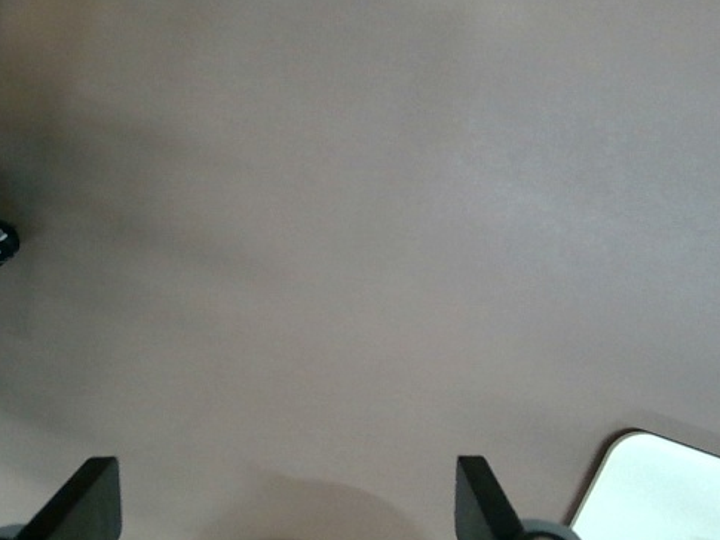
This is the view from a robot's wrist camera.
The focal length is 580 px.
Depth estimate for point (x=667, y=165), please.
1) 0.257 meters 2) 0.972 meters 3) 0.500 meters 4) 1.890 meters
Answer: 3
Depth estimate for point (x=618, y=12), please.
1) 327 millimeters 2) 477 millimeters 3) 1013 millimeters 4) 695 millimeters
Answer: 2
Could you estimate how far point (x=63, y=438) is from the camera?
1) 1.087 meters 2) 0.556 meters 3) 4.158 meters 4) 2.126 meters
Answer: 2
